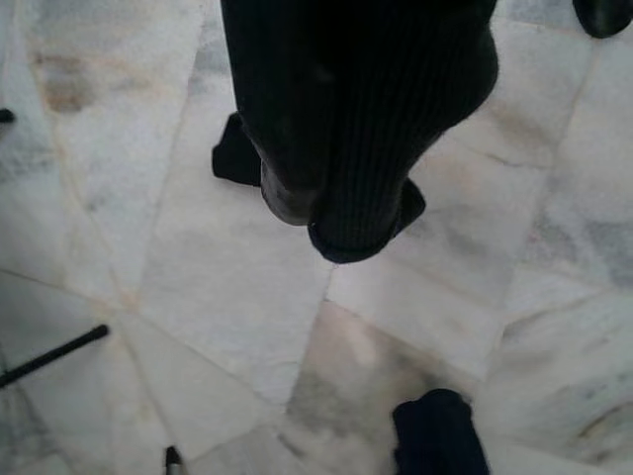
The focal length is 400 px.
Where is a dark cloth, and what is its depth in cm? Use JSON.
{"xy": [438, 440], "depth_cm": 55.2}
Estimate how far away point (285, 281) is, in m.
0.663
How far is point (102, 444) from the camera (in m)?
0.787
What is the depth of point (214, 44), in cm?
63.0
